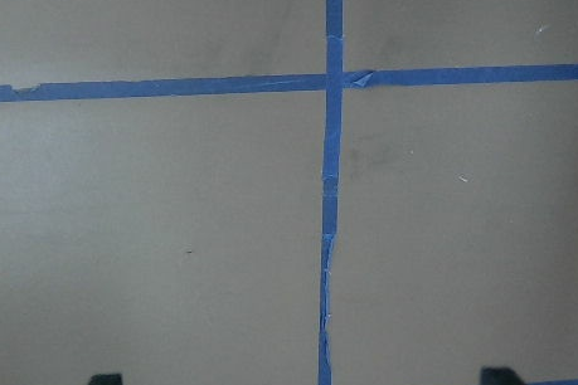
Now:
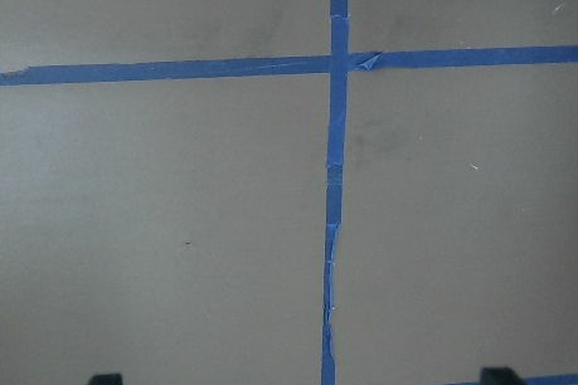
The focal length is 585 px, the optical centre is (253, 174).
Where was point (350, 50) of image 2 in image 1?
[345, 69]
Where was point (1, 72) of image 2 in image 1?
[14, 88]
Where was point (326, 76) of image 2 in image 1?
[322, 93]
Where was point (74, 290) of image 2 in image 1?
[80, 297]
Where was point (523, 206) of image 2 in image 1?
[511, 218]
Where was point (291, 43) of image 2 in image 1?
[289, 62]
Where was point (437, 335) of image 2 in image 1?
[430, 342]
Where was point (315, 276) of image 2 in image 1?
[312, 284]
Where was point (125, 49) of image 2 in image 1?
[131, 67]
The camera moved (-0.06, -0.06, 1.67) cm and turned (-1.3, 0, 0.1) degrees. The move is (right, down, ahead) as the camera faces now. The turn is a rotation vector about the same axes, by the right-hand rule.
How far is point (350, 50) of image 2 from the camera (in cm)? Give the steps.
In image 1: (345, 69)
Lens distortion: small
Corrected for the turn = (345, 69) rotated by (1.3, 0, -0.1) degrees = (345, 55)
Shift in x = 345 - 350 = -5 px, too small to triangulate
Estimated depth ≈ 33.1 cm
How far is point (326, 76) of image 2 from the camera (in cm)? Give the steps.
In image 1: (322, 93)
Lens distortion: small
Corrected for the turn = (322, 93) rotated by (1.3, 0, -0.1) degrees = (322, 79)
Shift in x = 322 - 326 = -4 px, too small to triangulate
Estimated depth ≈ 33.5 cm
